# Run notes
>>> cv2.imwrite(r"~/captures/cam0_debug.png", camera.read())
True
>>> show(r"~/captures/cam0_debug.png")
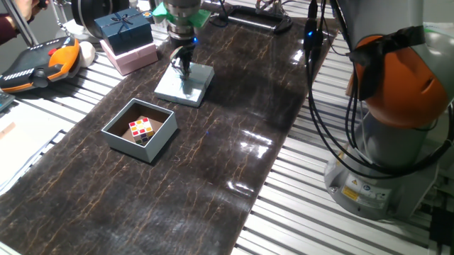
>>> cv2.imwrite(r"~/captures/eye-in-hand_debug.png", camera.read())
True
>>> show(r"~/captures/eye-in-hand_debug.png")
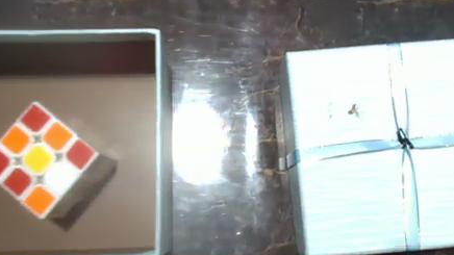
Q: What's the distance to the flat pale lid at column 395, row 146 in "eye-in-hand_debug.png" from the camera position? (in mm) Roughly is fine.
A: Looks like 338 millimetres.
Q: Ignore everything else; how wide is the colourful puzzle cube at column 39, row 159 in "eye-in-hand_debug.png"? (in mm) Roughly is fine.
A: Around 69 millimetres, I'd say.
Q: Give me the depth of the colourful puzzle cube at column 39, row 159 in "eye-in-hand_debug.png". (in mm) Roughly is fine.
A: 303 millimetres or so.
